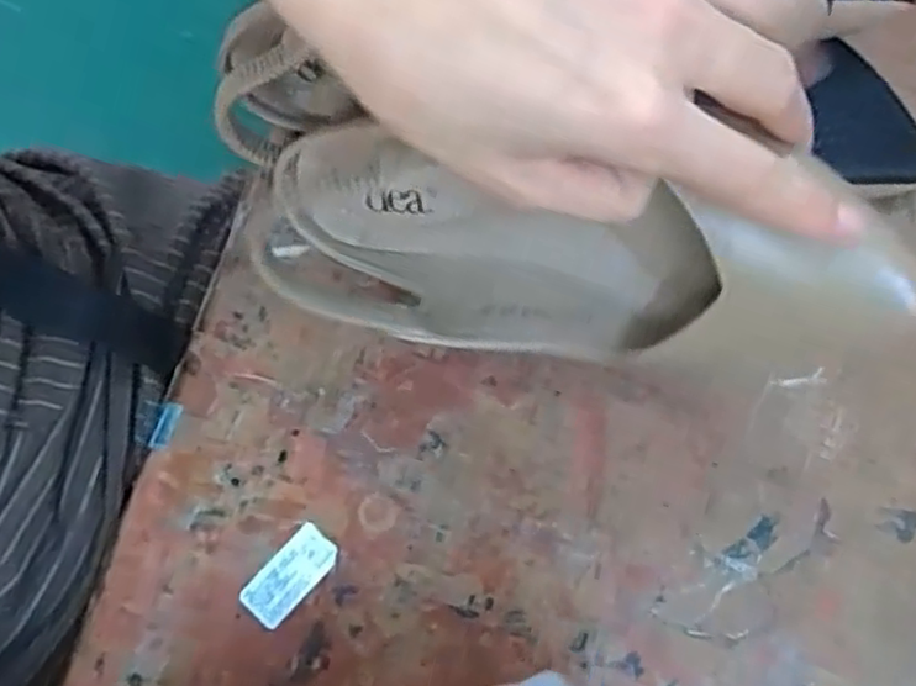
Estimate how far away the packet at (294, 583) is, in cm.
32.8
